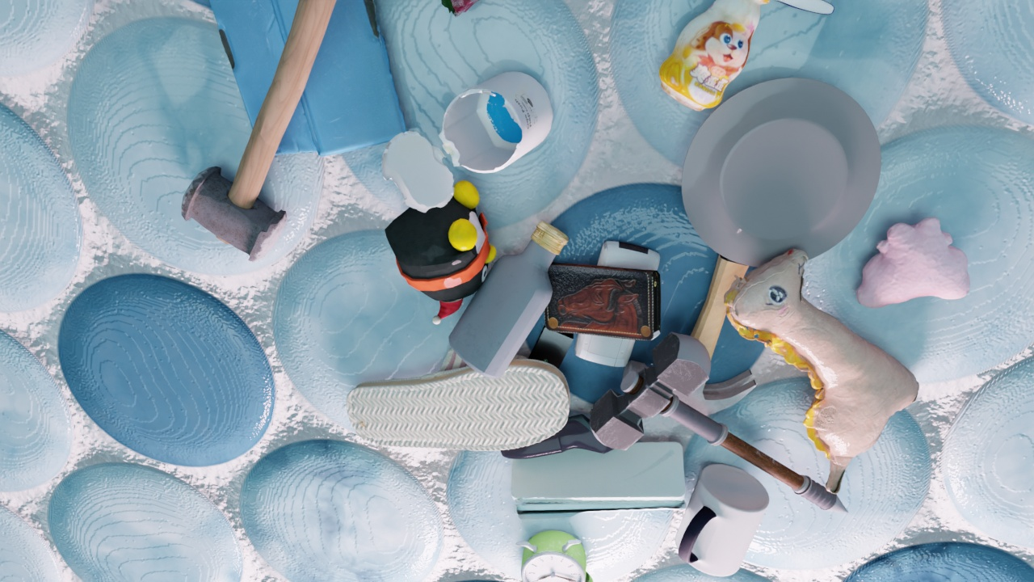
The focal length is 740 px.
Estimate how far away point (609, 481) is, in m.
0.83
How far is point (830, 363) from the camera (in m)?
0.71
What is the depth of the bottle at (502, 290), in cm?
75.7
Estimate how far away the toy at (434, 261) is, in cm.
74.5
